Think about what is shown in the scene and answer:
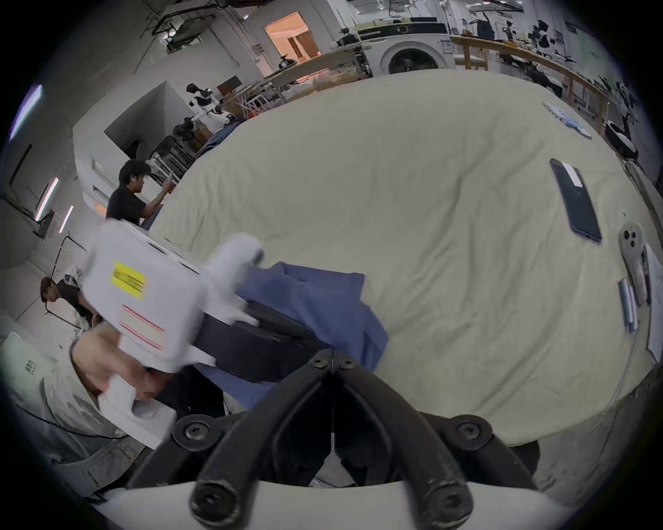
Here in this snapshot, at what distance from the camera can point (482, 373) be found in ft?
0.435

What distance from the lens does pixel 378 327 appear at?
0.190 meters

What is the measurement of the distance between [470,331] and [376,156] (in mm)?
311

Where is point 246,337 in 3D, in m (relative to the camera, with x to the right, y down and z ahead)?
(-0.050, 0.043, 0.104)

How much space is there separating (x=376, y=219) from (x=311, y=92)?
69.48 inches

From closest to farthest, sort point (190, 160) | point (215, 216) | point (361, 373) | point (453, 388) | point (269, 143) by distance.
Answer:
point (361, 373)
point (453, 388)
point (215, 216)
point (269, 143)
point (190, 160)

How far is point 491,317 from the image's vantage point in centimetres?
15.1

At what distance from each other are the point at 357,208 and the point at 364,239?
5.6cm

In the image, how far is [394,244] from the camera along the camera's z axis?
230mm

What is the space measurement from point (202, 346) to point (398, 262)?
0.205 m

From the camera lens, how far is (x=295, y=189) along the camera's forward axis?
1.147 feet

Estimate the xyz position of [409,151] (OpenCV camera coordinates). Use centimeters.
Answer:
(13.5, -19.8, 29.0)

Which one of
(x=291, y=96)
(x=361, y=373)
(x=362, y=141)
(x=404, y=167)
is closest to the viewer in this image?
(x=361, y=373)

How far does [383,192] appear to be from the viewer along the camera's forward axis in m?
0.270

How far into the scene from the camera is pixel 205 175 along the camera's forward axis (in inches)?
25.41

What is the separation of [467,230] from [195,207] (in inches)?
27.87

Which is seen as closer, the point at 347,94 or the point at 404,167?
the point at 404,167

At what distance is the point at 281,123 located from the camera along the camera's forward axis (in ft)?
1.992

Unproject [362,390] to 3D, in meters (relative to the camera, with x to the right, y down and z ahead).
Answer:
(0.013, 0.054, 0.073)

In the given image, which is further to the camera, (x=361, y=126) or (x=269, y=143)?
(x=269, y=143)

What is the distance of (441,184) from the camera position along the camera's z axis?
0.238 metres

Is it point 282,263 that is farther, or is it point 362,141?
point 362,141

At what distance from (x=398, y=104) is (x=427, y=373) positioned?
587mm
